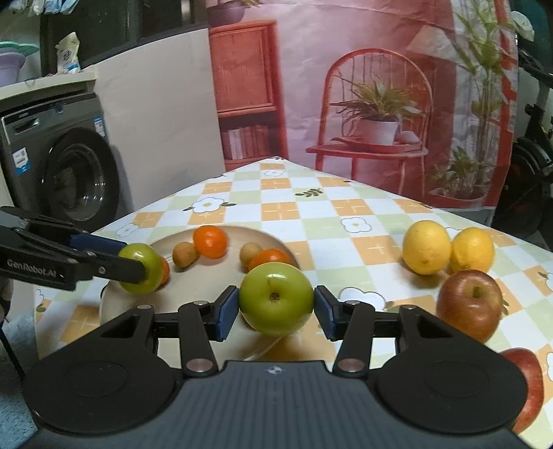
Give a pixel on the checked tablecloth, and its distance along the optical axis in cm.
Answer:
(311, 210), 37.9 cm

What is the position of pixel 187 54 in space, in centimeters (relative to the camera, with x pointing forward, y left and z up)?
(87.2, 37.8, 74.7)

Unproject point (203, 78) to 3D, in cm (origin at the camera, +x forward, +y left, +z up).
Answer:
(93.0, 30.7, 63.6)

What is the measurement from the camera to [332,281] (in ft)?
0.823

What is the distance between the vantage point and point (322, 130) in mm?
785

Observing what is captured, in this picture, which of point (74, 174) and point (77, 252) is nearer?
point (77, 252)

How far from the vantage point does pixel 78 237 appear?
180 mm

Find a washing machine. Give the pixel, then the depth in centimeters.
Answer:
[58,165], 73.3 centimeters

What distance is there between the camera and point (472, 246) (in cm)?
20.5

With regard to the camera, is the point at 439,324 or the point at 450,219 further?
the point at 450,219

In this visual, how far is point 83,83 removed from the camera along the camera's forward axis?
0.810 meters

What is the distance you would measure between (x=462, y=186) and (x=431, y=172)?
19.6 cm

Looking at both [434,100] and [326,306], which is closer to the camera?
[326,306]

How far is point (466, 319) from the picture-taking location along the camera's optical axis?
0.455 ft

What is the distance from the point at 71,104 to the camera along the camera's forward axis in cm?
72.3

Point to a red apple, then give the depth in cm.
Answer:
(470, 304), 14.1 cm

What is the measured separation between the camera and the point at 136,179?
1.162 meters

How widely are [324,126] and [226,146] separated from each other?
325 mm

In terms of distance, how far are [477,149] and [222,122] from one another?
3.297 ft

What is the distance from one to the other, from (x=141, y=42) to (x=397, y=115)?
1.189 metres
